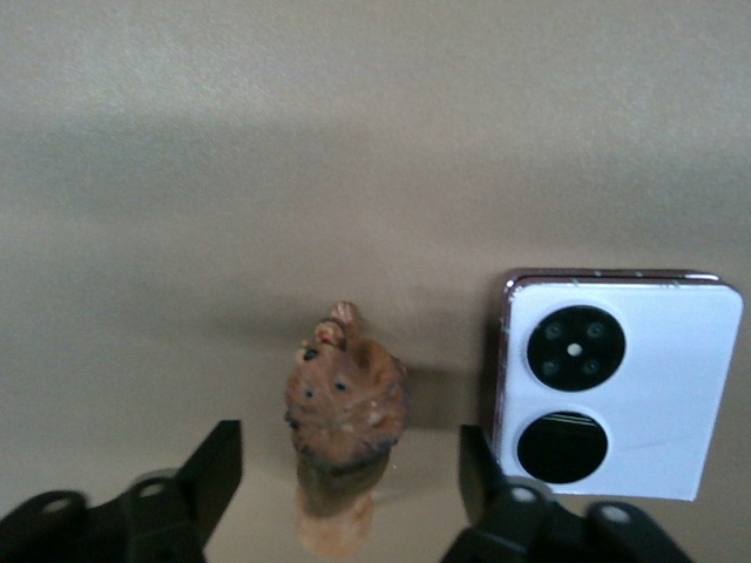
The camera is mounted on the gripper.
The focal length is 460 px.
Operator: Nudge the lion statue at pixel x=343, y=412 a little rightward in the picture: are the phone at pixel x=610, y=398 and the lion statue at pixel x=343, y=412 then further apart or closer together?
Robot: closer together
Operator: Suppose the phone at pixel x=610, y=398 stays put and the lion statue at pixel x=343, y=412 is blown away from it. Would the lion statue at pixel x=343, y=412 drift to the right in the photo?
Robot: no
